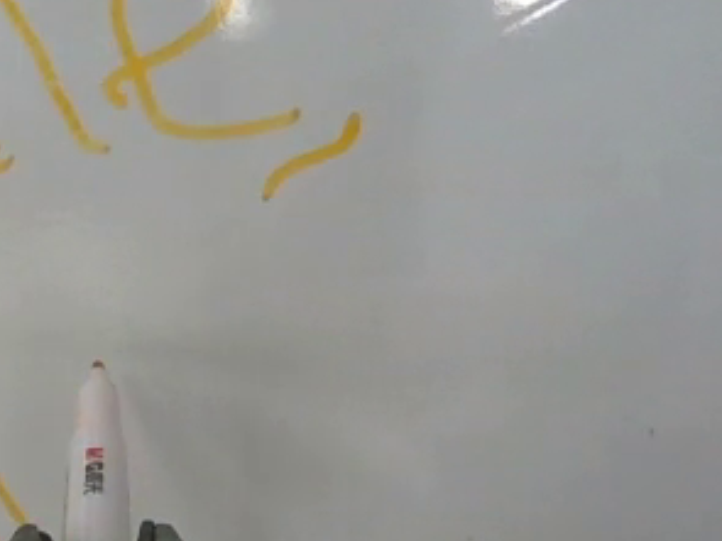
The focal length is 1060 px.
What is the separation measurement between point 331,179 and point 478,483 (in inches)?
2.85

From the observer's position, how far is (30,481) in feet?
0.77

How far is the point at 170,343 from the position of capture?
0.22 meters

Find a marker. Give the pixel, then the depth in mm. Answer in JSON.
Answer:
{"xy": [91, 468], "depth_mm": 161}

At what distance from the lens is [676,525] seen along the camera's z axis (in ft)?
0.76

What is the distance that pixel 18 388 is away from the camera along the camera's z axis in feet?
0.75

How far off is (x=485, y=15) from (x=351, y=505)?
4.08 inches

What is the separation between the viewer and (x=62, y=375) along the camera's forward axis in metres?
0.23

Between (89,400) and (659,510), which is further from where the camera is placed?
(659,510)

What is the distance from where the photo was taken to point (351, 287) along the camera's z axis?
219 mm

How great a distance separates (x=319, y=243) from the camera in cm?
21.7

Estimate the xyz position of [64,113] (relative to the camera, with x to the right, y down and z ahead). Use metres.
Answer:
(-0.059, -0.032, 0.210)

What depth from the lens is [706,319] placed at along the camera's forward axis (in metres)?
0.22

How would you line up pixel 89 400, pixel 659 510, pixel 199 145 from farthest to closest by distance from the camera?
pixel 659 510
pixel 199 145
pixel 89 400

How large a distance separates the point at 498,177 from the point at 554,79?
0.064 ft

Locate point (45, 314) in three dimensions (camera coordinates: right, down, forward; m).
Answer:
(-0.068, 0.009, 0.223)

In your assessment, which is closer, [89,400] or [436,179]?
[89,400]
